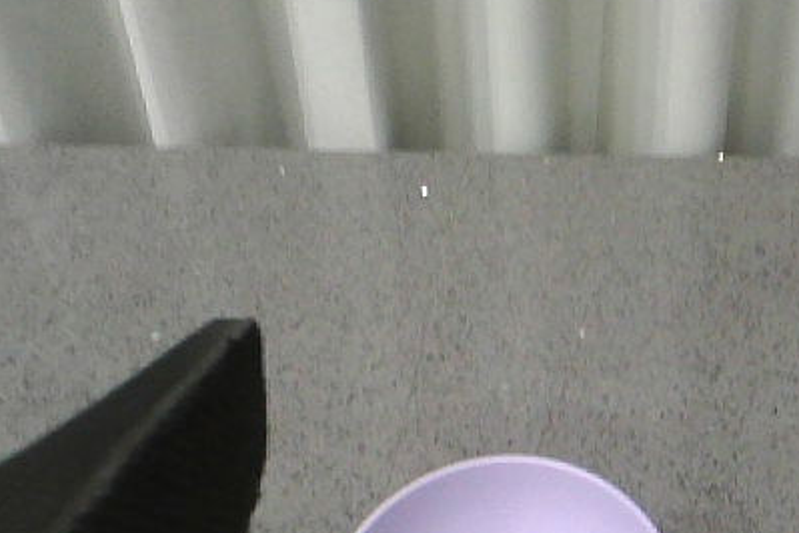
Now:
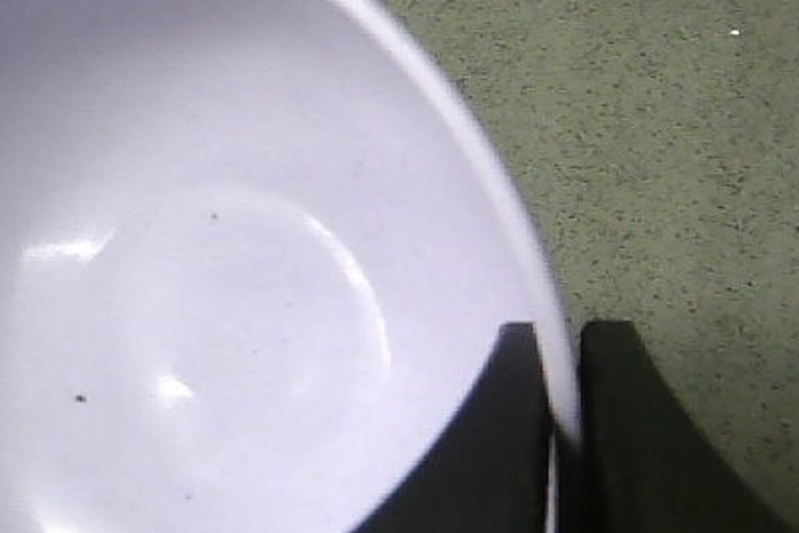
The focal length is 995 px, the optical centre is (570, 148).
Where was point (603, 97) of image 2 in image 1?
[581, 302]
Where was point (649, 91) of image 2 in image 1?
[623, 297]
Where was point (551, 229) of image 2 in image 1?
[536, 411]
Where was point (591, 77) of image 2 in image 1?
[569, 286]
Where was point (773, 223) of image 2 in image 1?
[747, 406]
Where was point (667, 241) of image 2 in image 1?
[648, 422]
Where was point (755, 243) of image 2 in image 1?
[732, 423]
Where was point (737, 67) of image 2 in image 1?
[702, 279]
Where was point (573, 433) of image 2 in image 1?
on the gripper
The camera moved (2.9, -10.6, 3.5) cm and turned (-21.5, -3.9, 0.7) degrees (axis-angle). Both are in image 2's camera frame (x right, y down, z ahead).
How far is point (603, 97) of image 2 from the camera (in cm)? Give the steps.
Match in image 1: (581, 302)
Lens distortion: small
With the camera's turn undone = (581, 302) rotated by (21.5, 3.9, -0.7) degrees = (650, -77)
Disparity in y = -77 - 97 = -174 px
Pixels from centre = -77 - 148 = -225 px
Depth = (focal length × move down - pixels from centre × move ahead) / disparity = (995 × (-10.6) - (-225) × 3.5) / (-174) = (-10547 - (-787.5)) / (-174) = -9759.5 / (-174) = 56.1 cm
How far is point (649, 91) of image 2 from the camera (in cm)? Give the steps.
Match in image 1: (623, 297)
Lens distortion: small
With the camera's turn undone = (623, 297) rotated by (21.5, 3.9, -0.7) degrees = (693, -83)
Disparity in y = -83 - 91 = -174 px
Pixels from centre = -83 - 148 = -231 px
Depth = (focal length × move down - pixels from centre × move ahead) / disparity = (995 × (-10.6) - (-231) × 3.5) / (-174) = (-10547 - (-808.5)) / (-174) = -9738.5 / (-174) = 56.0 cm
